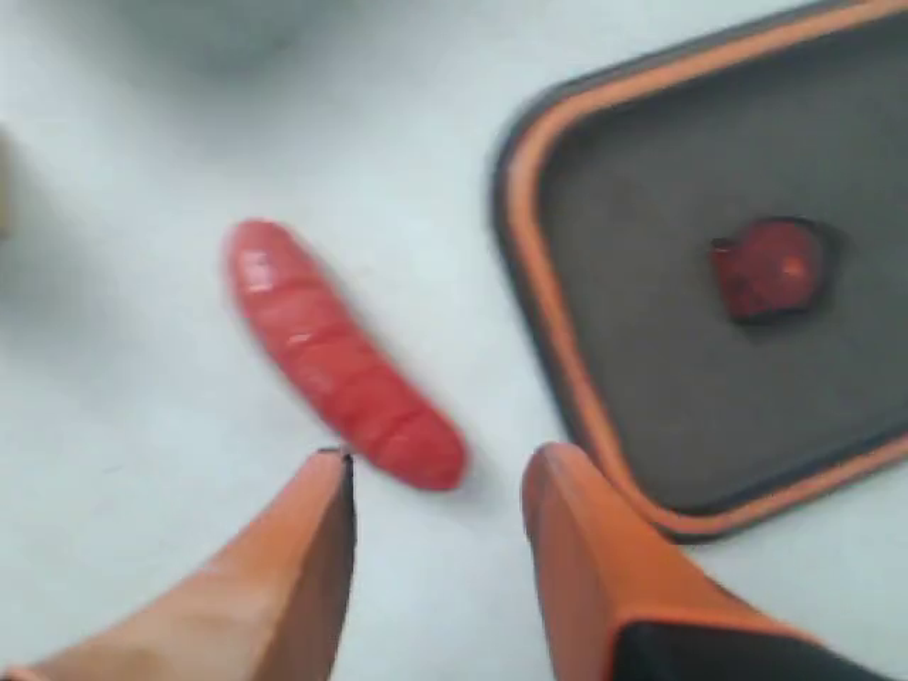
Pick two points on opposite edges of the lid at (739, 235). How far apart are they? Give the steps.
Physical size ≈ 16.2 cm
Edges: (678, 46), (822, 494)
Size in the image = √((822 − 678)² + (494 − 46)²) = 471 px
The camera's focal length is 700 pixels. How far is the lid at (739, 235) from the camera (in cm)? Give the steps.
Depth = focal length × physical size ÷ size in the image = 700 × 16.2 ÷ 471 = 24.1 cm
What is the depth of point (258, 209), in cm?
20.6
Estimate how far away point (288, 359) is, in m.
0.19
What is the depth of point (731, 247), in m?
0.24
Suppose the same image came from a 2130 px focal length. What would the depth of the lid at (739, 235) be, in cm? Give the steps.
Depth = focal length × physical size ÷ size in the image = 2130 × 16.2 ÷ 471 = 73.3 cm
